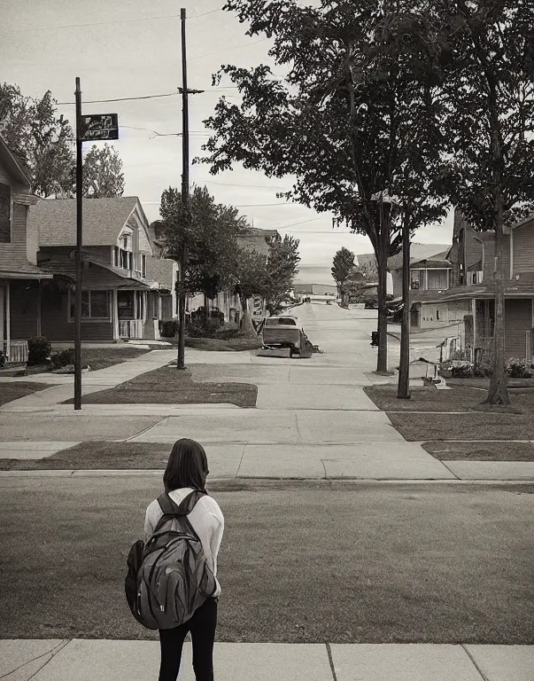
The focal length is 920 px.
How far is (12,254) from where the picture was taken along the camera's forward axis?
29.1m

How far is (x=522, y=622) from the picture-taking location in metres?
5.97

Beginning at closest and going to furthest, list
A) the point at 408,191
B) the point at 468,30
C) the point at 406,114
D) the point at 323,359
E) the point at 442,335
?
the point at 468,30 < the point at 408,191 < the point at 406,114 < the point at 323,359 < the point at 442,335

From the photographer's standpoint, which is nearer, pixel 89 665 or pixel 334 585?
pixel 89 665

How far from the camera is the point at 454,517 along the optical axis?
910 cm

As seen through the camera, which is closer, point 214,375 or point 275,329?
point 214,375

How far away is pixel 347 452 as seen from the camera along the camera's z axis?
1389 centimetres

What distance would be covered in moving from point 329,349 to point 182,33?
1489 inches

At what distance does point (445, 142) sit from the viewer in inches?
763

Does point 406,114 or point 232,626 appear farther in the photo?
point 406,114

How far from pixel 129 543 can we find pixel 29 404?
40.2ft

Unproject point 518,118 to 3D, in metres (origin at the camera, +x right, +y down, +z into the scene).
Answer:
(5.00, -4.40, 18.34)

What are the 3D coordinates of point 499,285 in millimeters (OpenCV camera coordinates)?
(5110, -1218, 20246)

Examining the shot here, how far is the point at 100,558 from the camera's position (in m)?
7.54

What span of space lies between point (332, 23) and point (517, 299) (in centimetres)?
1366

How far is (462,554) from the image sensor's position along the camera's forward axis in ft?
25.1

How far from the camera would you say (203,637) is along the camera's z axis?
14.1 ft

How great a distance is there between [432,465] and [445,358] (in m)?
25.7

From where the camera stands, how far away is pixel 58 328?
39.3m

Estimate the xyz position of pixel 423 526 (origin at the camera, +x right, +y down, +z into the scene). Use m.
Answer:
(1.49, 1.76, 8.69)

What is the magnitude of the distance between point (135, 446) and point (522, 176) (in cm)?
969

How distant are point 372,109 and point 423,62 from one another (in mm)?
9753

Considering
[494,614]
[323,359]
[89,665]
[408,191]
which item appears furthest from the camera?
[323,359]
